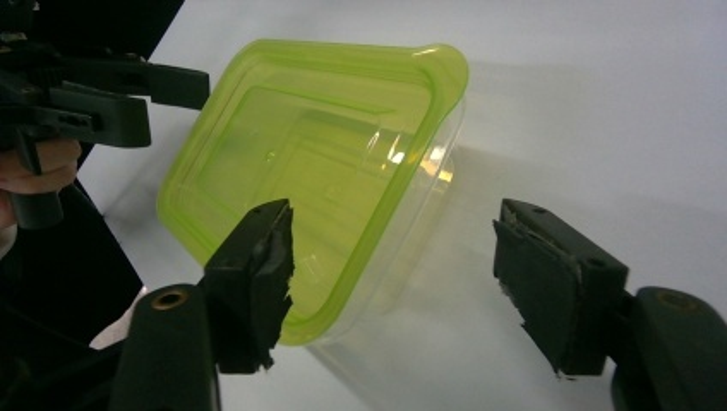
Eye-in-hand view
Q: What's the distance to pixel [379, 273] from the camera position?
a: 16.4 centimeters
b: 7.5 centimeters
A: a
Q: How far from the camera would you say pixel [669, 168] is?
a: 12.0 centimeters
b: 20.3 centimeters
c: 7.1 centimeters
d: 34.3 centimeters
A: a
Q: Say whether pixel [482, 211] is located less than 6.5 centimeters from the camera that shot this.
a: No
b: Yes
A: a
